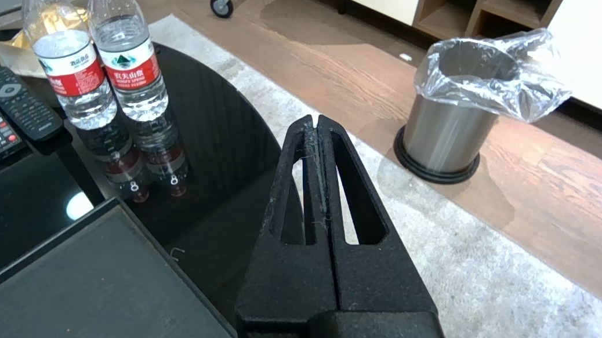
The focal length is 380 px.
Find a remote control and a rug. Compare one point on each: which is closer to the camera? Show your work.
Remote control: at (33, 116), depth ≈ 52.2 cm
Rug: at (507, 301), depth ≈ 79.8 cm
Comparison: 52.2 < 79.8
Closer to the camera: remote control
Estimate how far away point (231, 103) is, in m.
0.561
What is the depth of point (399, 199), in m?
0.974
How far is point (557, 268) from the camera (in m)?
0.852
